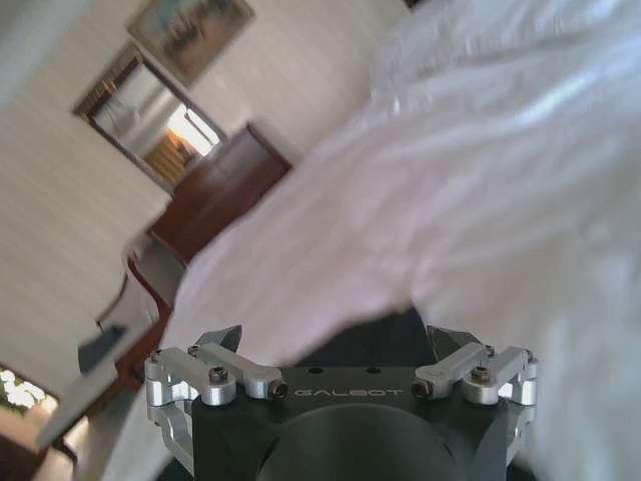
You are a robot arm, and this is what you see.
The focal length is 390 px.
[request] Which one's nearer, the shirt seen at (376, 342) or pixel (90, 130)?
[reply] The shirt seen at (376, 342), by the look of it.
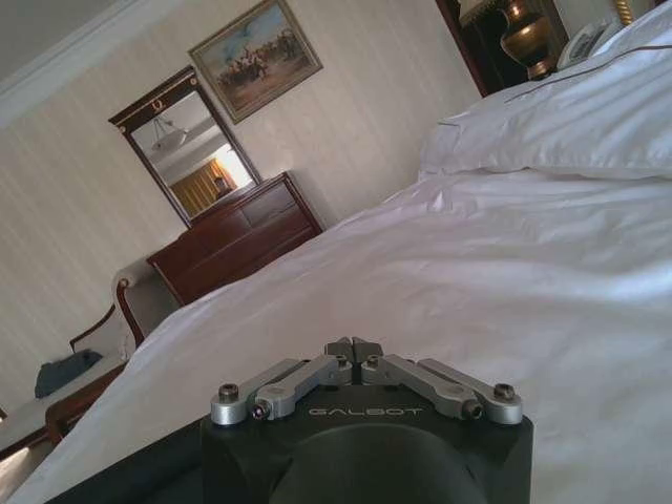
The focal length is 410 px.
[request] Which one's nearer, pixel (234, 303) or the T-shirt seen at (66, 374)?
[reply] Pixel (234, 303), by the look of it.
